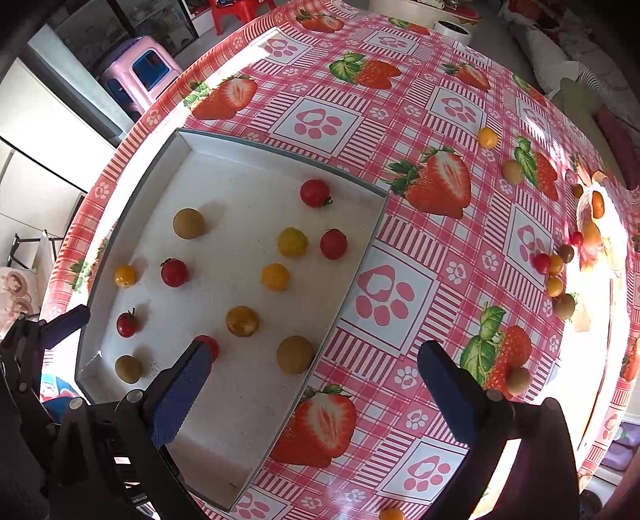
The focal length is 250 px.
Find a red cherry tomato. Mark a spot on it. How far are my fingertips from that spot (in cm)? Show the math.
Where the fingertips would meet: at (315, 341), depth ≈ 12.9 cm
Red cherry tomato: at (314, 192), depth ≈ 17.9 cm
Forward = object depth − fingertip depth = 17.9 − 12.9 = 5.0 cm
Right of the fingertips ≈ 0.0 cm
Down from the fingertips ≈ -9.8 cm
Distance = √(forward² + right² + down²) = √(5.0² + 0.0² + (-9.8)²) = 11.0 cm
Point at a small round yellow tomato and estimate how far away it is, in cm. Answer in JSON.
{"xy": [125, 275], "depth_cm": 17.9}
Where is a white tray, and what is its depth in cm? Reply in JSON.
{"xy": [245, 187], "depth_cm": 20.0}
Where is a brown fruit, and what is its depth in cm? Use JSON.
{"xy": [294, 354], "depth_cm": 15.6}
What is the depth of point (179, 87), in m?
0.18
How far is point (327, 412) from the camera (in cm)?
16.9
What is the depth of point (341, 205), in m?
0.19
